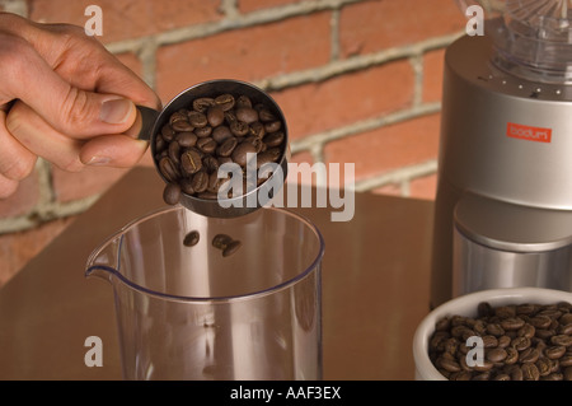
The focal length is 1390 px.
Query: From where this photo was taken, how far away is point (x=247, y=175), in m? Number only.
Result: 0.721
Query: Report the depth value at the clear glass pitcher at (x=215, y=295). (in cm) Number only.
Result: 73.8
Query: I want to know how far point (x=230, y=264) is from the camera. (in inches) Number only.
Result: 28.8
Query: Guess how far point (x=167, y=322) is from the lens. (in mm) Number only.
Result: 662
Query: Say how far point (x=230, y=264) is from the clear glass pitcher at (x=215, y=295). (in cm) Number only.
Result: 2.0
